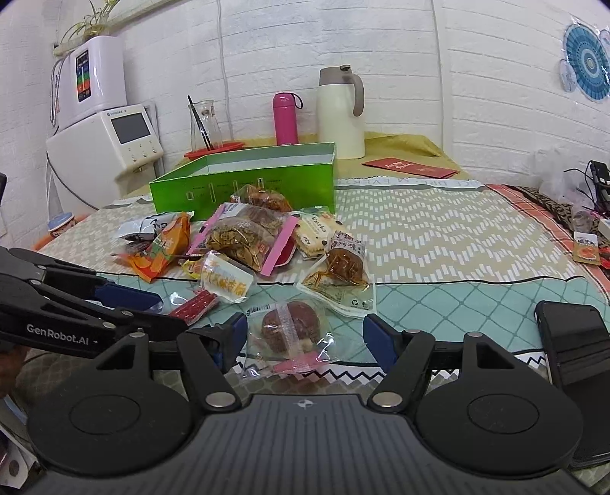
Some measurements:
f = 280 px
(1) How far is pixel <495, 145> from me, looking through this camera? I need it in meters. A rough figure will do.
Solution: 0.72 m
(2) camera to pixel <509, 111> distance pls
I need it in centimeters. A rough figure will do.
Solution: 65 cm
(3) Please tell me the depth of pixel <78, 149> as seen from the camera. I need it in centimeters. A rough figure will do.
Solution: 69 cm
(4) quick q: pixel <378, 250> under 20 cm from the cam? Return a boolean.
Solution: false
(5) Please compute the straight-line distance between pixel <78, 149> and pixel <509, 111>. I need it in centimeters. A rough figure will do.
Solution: 141 cm
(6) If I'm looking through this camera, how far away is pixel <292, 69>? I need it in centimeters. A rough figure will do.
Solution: 73 cm
